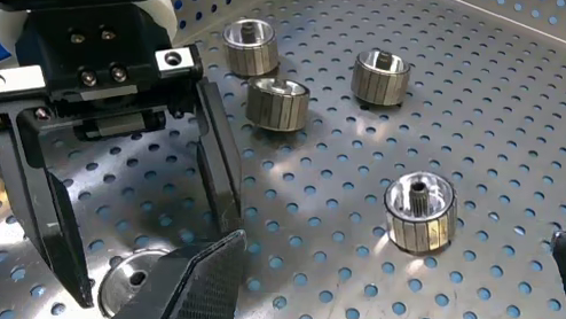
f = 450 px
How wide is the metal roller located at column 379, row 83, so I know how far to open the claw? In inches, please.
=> Around 1.4 in.
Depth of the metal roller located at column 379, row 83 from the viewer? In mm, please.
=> Around 277 mm.
